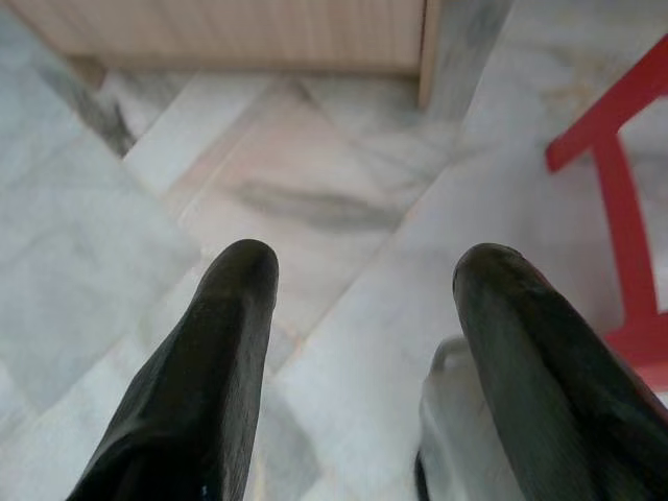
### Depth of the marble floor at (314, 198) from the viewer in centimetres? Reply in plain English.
In camera coordinates, the marble floor at (314, 198) has a depth of 62.5 cm.

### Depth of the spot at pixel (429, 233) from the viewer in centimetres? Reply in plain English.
In camera coordinates, the spot at pixel (429, 233) has a depth of 58.7 cm.

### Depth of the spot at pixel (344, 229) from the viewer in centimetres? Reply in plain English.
In camera coordinates, the spot at pixel (344, 229) has a depth of 60.4 cm.

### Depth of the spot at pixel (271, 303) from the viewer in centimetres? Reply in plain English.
In camera coordinates, the spot at pixel (271, 303) has a depth of 10.2 cm.

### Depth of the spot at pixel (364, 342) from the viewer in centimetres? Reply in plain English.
In camera coordinates, the spot at pixel (364, 342) has a depth of 55.1 cm.

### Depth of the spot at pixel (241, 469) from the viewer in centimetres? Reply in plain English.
In camera coordinates, the spot at pixel (241, 469) has a depth of 7.2 cm.

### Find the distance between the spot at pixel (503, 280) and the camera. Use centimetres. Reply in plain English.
The camera is separated from the spot at pixel (503, 280) by 8.1 cm.

